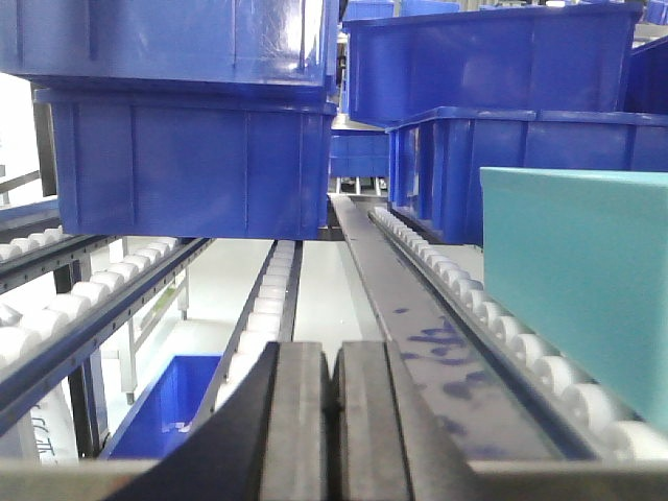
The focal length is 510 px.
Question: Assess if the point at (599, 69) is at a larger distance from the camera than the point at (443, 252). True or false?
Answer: True

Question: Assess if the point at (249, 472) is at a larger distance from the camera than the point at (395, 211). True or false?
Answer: False

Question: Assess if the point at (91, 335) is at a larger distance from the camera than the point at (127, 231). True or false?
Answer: False

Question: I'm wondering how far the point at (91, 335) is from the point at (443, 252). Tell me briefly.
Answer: The point at (443, 252) and the point at (91, 335) are 16.3 in apart.

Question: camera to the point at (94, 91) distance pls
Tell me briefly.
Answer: The range from the camera to the point at (94, 91) is 22.6 in.

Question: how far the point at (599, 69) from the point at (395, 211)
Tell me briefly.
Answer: The 3D distance between the point at (599, 69) and the point at (395, 211) comes to 15.6 in.

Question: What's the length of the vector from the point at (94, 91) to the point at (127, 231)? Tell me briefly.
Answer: The 3D distance between the point at (94, 91) and the point at (127, 231) comes to 6.7 in.

